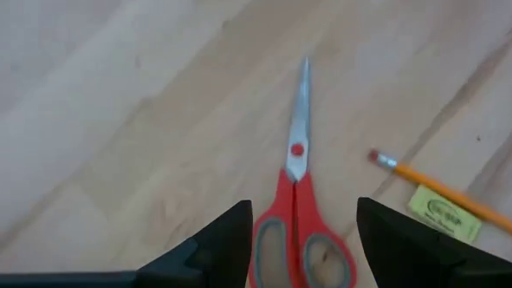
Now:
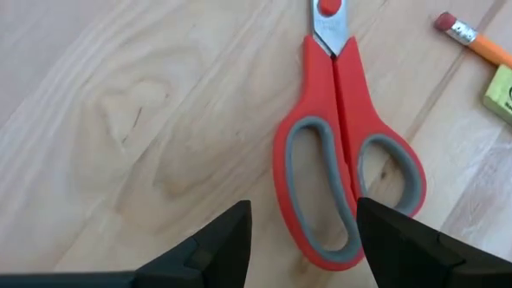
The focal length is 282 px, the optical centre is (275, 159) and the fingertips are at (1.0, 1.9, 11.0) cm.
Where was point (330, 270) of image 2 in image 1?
out of view
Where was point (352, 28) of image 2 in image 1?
[311, 163]
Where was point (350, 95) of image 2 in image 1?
[301, 206]
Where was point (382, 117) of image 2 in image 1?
[324, 220]
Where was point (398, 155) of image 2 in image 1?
[335, 249]
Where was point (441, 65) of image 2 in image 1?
[373, 184]
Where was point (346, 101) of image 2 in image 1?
[297, 209]
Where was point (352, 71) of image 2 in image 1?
[305, 192]
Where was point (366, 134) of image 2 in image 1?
[308, 231]
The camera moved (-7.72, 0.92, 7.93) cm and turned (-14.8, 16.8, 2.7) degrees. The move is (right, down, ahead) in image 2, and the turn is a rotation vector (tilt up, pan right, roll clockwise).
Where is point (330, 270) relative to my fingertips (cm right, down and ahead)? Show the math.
In image 1: out of view, so can't triangulate
Estimated depth ≈ 12.8 cm
Right of the camera = (x - centre x) · depth / focal length = (330 - 275) · 12.8 / 282 = 2.5 cm
Down from the camera = (y - centre y) · depth / focal length = (270 - 159) · 12.8 / 282 = 5.0 cm
From the fingertips = (right, down, depth) - fingertips = (2.5, 5.0, 12.8) - (1.0, 1.9, 11.0) = (1.5, 3.1, 1.8) cm
Would the fingertips close on that exact spot? no
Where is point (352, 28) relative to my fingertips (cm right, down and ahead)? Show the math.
In image 1: (311, 163)
Lens distortion: small
With the camera's turn undone = (311, 163) rotated by (14.8, -16.8, -2.7) degrees = (225, 88)
Parallax in x = 225 - 352 = -127 px
Pixels from centre = 225 - 275 = -50 px
Depth = (focal length · move right - pixels from centre · move ahead) / parallax = (282 · (-7.72) - (-50) · 7.93) / (-127) = (-2177.04 - (-396.5)) / (-127) = -1780.54 / (-127) = 14.0 cm
Right of the camera = (x - centre x) · depth / focal length = (352 - 275) · 14.0 / 282 = 3.8 cm
Down from the camera = (y - centre y) · depth / focal length = (28 - 159) · 14.0 / 282 = -6.5 cm
From the fingertips = (right, down, depth) - fingertips = (3.8, -6.5, 14.0) - (1.0, 1.9, 11.0) = (2.8, -8.4, 3.0) cm
Would the fingertips close on that exact spot? no
